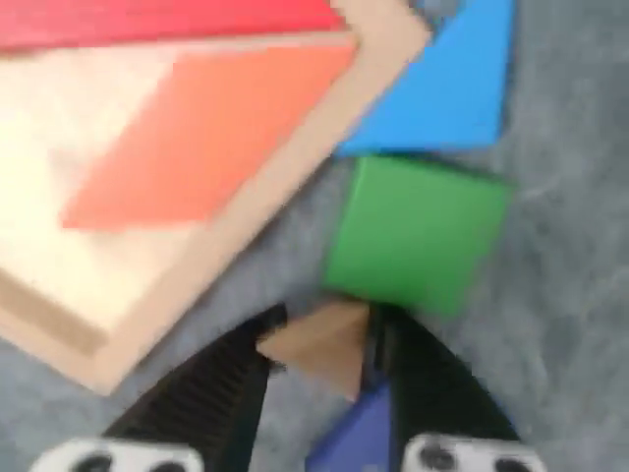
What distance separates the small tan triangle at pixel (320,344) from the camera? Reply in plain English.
Close to 112 mm.
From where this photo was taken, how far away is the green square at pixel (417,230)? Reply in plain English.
That's 105 mm.
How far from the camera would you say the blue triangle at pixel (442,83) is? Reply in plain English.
Somewhere near 91 mm.
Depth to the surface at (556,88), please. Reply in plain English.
Roughly 98 mm.
